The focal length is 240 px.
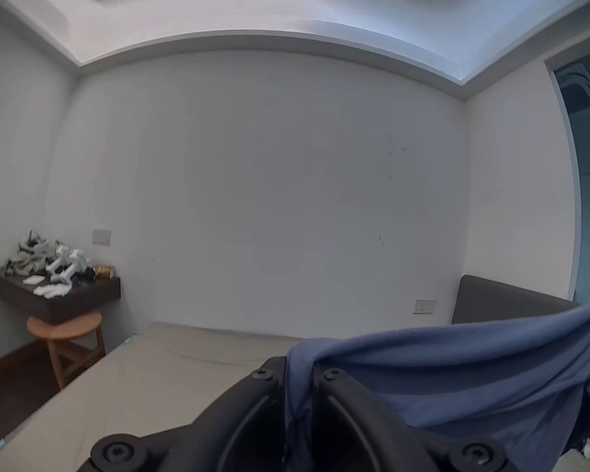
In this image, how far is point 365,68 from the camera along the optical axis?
1.35 m

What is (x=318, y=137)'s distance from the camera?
4.392 feet

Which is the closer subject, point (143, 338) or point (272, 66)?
point (143, 338)

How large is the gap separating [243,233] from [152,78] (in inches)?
52.96

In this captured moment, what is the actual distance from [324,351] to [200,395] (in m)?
0.90

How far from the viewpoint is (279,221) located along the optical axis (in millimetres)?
1331

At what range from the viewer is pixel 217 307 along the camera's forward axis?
1.31m

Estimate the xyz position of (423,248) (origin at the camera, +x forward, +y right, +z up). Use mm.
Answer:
(1377, 823, -71)

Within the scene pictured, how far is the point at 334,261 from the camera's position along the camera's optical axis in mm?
1348

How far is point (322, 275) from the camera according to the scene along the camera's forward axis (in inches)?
52.95

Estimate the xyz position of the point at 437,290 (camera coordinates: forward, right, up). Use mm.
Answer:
(1385, 965, -350)

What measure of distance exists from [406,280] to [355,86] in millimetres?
1307

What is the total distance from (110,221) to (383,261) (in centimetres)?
177.3

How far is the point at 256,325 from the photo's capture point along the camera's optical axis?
4.350 feet

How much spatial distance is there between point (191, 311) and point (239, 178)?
84.3 cm

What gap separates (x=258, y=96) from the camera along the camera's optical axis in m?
1.32

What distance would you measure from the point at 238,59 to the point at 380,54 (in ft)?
3.06

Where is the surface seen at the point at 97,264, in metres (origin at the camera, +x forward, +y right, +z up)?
(1.256, -1.362, -0.165)

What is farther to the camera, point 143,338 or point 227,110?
point 227,110

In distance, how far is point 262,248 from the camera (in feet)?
4.35
